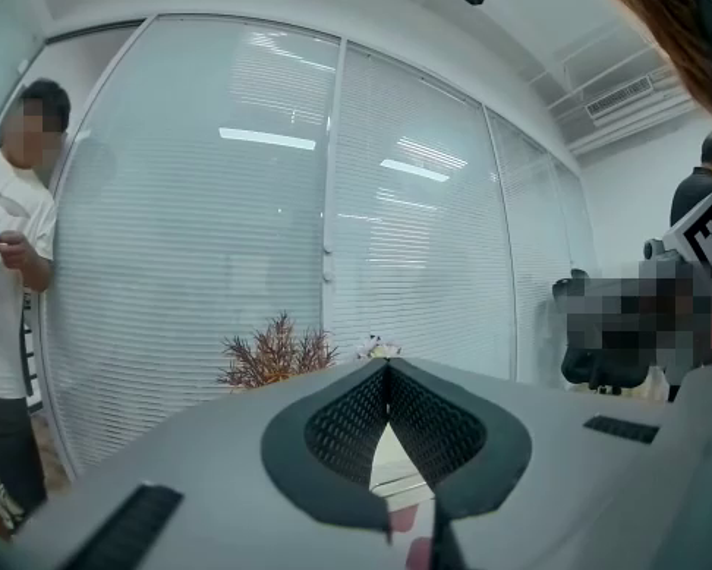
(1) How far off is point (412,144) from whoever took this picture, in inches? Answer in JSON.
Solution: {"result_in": 34.8}
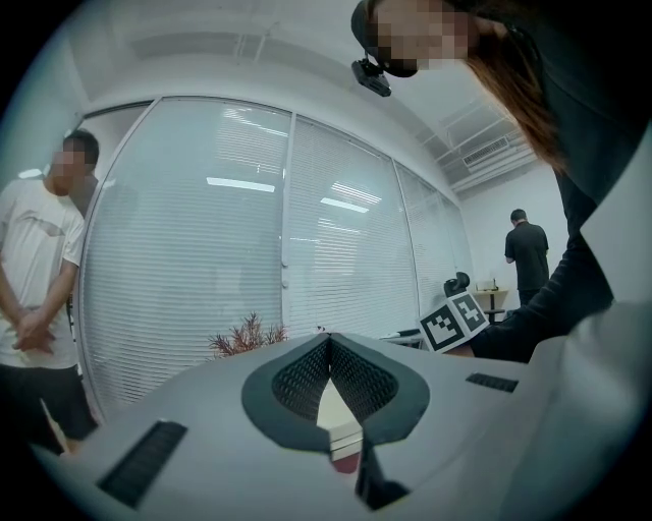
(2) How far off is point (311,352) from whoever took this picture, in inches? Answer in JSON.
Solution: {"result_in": 3.3}
